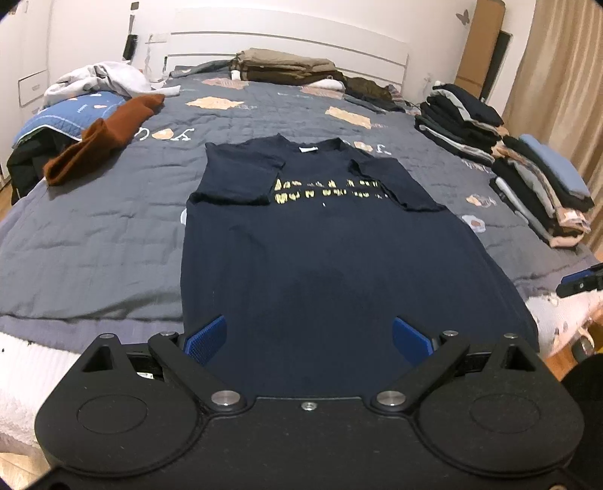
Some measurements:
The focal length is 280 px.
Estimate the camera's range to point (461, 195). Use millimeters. 671 mm
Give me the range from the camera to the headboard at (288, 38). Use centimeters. 149.4 cm
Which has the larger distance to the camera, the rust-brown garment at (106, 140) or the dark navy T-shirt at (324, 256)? the rust-brown garment
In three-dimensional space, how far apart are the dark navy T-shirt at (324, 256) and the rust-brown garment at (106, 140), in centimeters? 47.6 cm
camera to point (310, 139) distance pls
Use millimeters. 726 mm
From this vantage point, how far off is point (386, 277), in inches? 14.2 in
